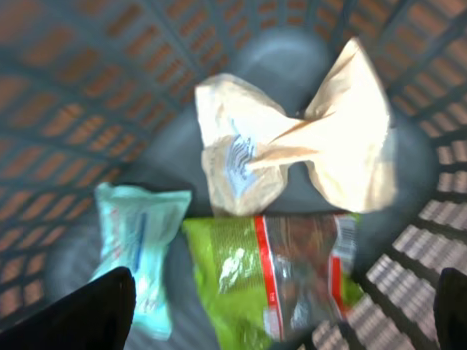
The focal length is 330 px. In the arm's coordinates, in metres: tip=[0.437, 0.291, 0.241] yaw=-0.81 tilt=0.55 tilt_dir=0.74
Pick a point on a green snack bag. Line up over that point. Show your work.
Green snack bag: at (273, 260)
Spot straight below the gripper: (274, 229)
Offset right in the image ~ -0.001 m
Offset up in the image ~ -0.025 m
Image right, in the arm's axes = (cos(yaw), sin(yaw)) = (cos(-0.81), sin(-0.81)) = (0.689, -0.724)
Image up, in the arm's axes = (-sin(yaw), cos(yaw)) = (0.724, 0.689)
Move = offset right * image right + offset up * image up = -0.001 * (0.689, -0.724) + (-0.025) * (0.724, 0.689) = (-0.019, -0.017) m
Goal = tip + move = (0.437, 0.291) + (-0.019, -0.017) = (0.418, 0.274) m
Distance to move = sqrt((-0.019)**2 + (-0.017)**2) = 0.025 m
Lined up to begin with (within 0.02 m)? 0.025 >= 0.02, so no
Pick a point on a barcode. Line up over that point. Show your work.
Barcode: at (344, 248)
Spot straight below the gripper: (274, 229)
Offset right in the image ~ 0.062 m
Offset up in the image ~ -0.016 m
Image right, in the arm's axes = (cos(yaw), sin(yaw)) = (cos(-0.81), sin(-0.81)) = (0.689, -0.724)
Image up, in the arm's axes = (-sin(yaw), cos(yaw)) = (0.724, 0.689)
Move = offset right * image right + offset up * image up = 0.062 * (0.689, -0.724) + (-0.016) * (0.724, 0.689) = (0.031, -0.056) m
Goal = tip + move = (0.437, 0.291) + (0.031, -0.056) = (0.468, 0.235) m
Distance to move = sqrt(0.031**2 + (-0.056)**2) = 0.064 m
Lined up to begin with (within 0.02 m)? 0.064 >= 0.02, so no
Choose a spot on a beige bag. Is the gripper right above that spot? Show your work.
Beige bag: at (333, 140)
Spot straight below the gripper: (274, 229)
Offset right in the image ~ 0.046 m
Offset up in the image ~ 0.075 m
Image right, in the arm's axes = (cos(yaw), sin(yaw)) = (cos(-0.81), sin(-0.81)) = (0.689, -0.724)
Image up, in the arm's axes = (-sin(yaw), cos(yaw)) = (0.724, 0.689)
Move = offset right * image right + offset up * image up = 0.046 * (0.689, -0.724) + 0.075 * (0.724, 0.689) = (0.086, 0.018) m
Goal = tip + move = (0.437, 0.291) + (0.086, 0.018) = (0.523, 0.309) m
Distance to move = sqrt(0.086**2 + 0.018**2) = 0.088 m
Lined up (within 0.02 m)? 0.088 >= 0.02, so no
